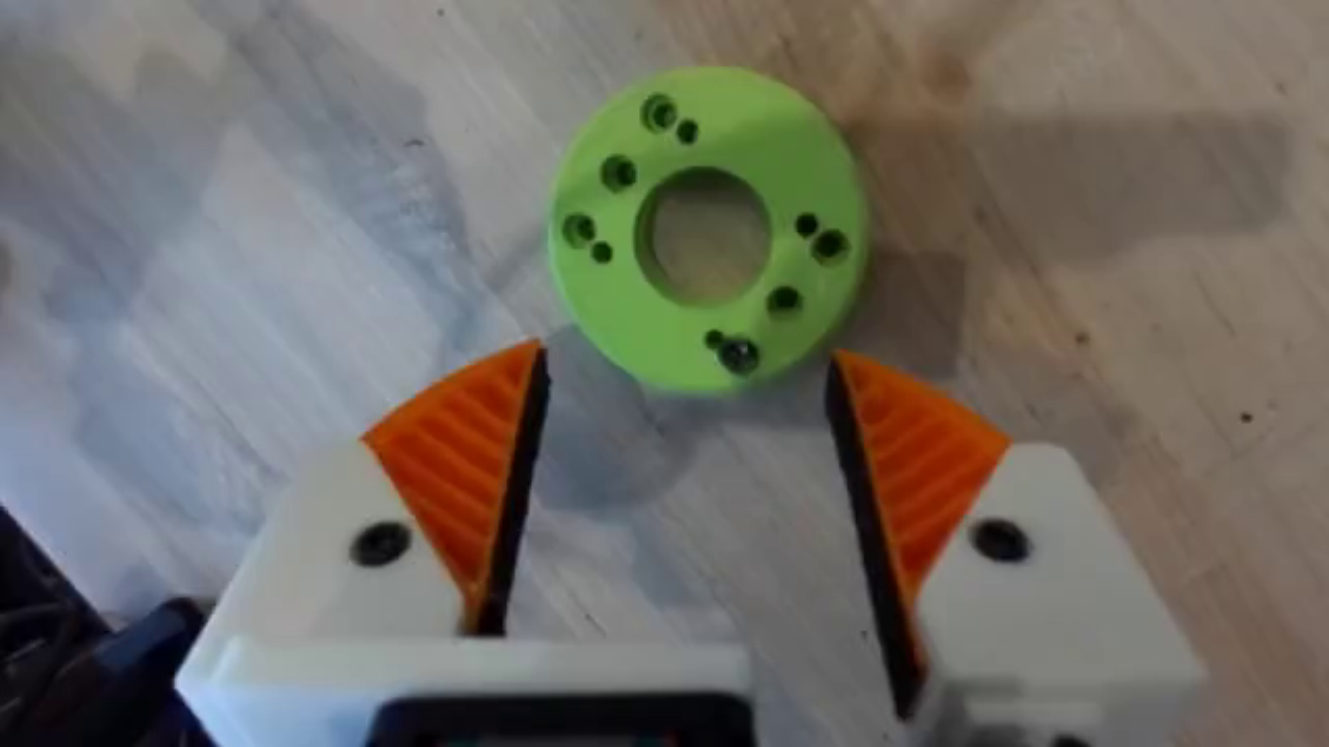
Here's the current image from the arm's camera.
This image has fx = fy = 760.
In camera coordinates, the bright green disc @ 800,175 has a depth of 19.7 cm.
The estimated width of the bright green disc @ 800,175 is 8.5 cm.
